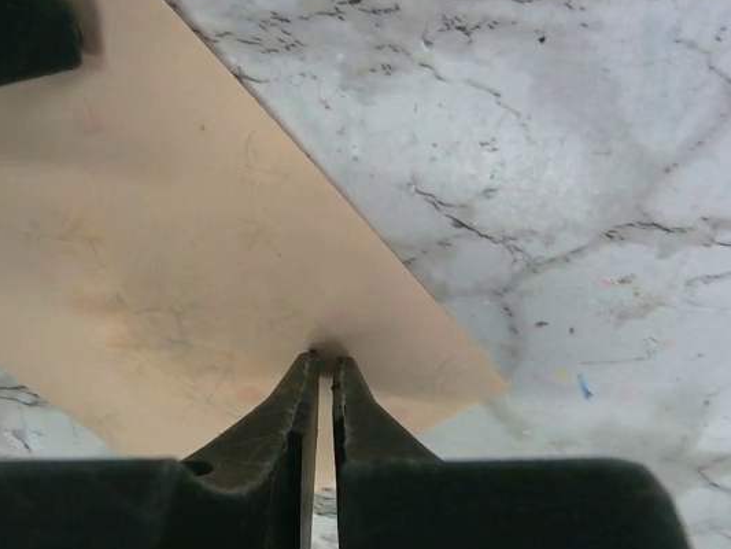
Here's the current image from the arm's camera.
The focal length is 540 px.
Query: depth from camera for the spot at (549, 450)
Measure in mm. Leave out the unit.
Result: 172
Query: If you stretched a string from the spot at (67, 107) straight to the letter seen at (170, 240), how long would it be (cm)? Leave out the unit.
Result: 3.7
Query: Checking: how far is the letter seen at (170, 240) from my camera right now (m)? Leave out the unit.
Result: 0.133
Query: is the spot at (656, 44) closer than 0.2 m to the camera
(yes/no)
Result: Yes.
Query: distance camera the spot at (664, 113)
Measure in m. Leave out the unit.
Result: 0.119
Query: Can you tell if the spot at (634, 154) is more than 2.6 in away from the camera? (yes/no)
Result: Yes.
